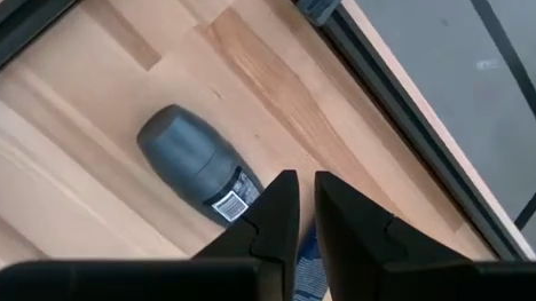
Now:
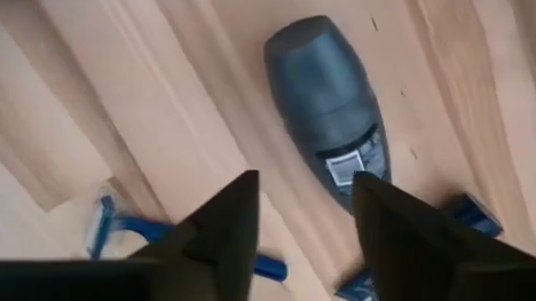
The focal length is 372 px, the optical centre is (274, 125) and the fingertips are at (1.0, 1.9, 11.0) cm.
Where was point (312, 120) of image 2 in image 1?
[192, 180]
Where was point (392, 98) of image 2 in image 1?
[249, 142]
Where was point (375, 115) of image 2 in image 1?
[235, 159]
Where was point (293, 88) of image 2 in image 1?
[169, 162]
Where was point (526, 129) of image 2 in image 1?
[354, 131]
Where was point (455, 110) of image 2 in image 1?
[300, 135]
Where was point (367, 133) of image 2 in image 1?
[235, 174]
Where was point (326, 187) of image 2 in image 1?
[221, 224]
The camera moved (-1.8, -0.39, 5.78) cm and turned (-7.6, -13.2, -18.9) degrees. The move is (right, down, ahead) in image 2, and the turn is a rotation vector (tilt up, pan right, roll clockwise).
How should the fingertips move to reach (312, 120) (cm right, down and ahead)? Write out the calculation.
Same point in image 1: (192, 180)
Lens distortion: small
With the camera's turn undone = (192, 180) rotated by (7.6, 13.2, 18.9) degrees = (273, 115)
Shift in x = 273 − 312 = -39 px
Pixels from centre = 273 − 274 = -1 px
Depth = (focal length × move right − pixels from centre × move ahead) ÷ shift = (372 × (-1.8) − (-1) × 5.78) ÷ (-39) = (-669.6 − (-5.78)) ÷ (-39) = -663.82 ÷ (-39) = 17.0 cm
Right of the camera = (x − centre x) × depth ÷ focal length = (312 − 274) × 17.0 ÷ 372 = 1.7 cm
Down from the camera = (y − centre y) × depth ÷ focal length = (120 − 125) × 17.0 ÷ 372 = -0.2 cm
Offset = (right, down, depth) − fingertips = (1.7, -0.2, 17.0) − (1.0, 1.9, 11.0) = (0.7, -2.1, 6.0) cm
Would the fingertips close on that exact spot? no
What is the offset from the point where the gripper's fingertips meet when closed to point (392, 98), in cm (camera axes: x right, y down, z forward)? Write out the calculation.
Same point in image 1: (249, 142)
Lens distortion: small
With the camera's turn undone = (249, 142) rotated by (7.6, 13.2, 18.9) degrees = (338, 98)
Shift in x = 338 − 392 = -54 px
Pixels from centre = 338 − 274 = 64 px
Depth = (focal length × move right − pixels from centre × move ahead) ÷ shift = (372 × (-1.8) − 64 × 5.78) ÷ (-54) = (-669.6 − 369.92) ÷ (-54) = -1039.52 ÷ (-54) = 19.3 cm
Right of the camera = (x − centre x) × depth ÷ focal length = (392 − 274) × 19.3 ÷ 372 = 6.1 cm
Down from the camera = (y − centre y) × depth ÷ focal length = (98 − 125) × 19.3 ÷ 372 = -1.4 cm
Offset = (right, down, depth) − fingertips = (6.1, -1.4, 19.3) − (1.0, 1.9, 11.0) = (5.1, -3.3, 8.3) cm
Would the fingertips close on that exact spot? no
